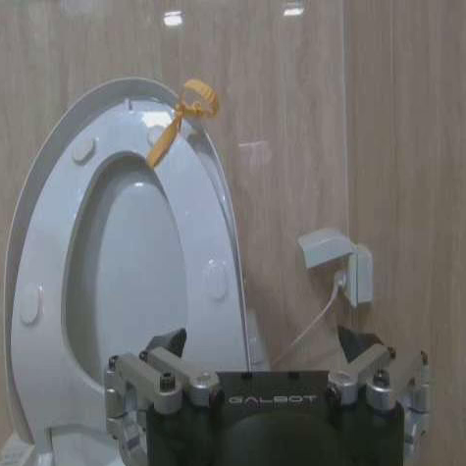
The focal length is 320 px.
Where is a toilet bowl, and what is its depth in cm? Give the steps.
Position in the image: (123, 257)
Endpoints: (4, 280), (241, 267)
Apparent span = √((241 - 4)² + (280 - 267)²) = 237 px
True span ≈ 39.8 cm
Distance from the camera = focal length × true span / apparent span = 320 × 39.8 / 237 = 53.7 cm
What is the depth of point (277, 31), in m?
0.774
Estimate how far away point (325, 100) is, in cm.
78.7
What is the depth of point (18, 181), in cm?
78.8
